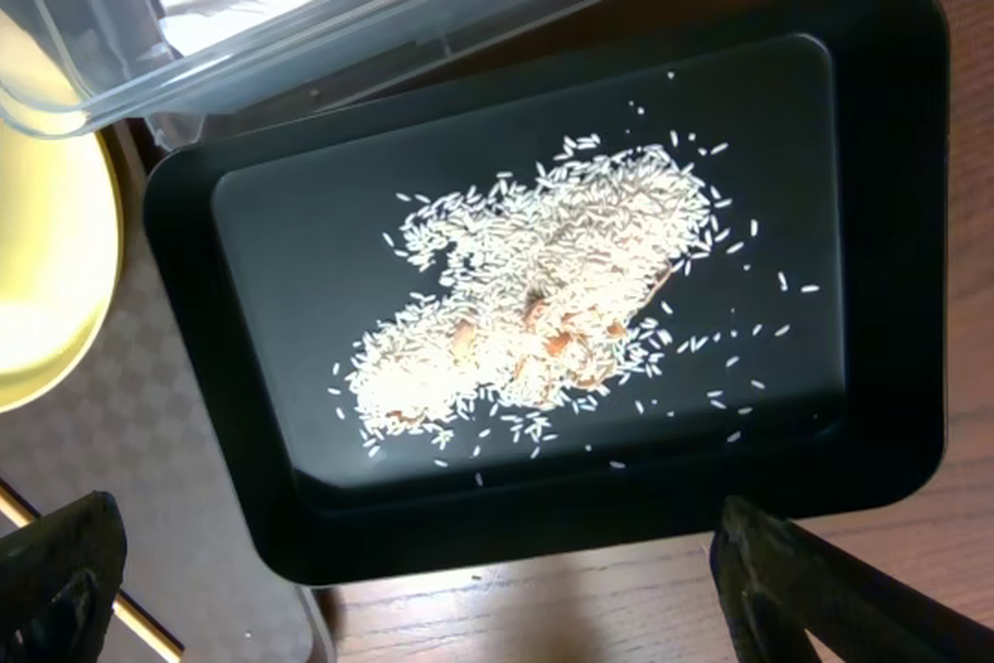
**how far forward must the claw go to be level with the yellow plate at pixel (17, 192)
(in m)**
approx. 0.19 m

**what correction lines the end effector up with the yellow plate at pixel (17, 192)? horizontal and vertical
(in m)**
0.17 m to the left, then 0.02 m up

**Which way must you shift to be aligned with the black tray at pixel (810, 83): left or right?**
right

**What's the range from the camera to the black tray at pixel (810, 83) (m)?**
approx. 0.22 m

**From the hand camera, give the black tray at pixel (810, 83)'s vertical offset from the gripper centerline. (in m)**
0.06 m up

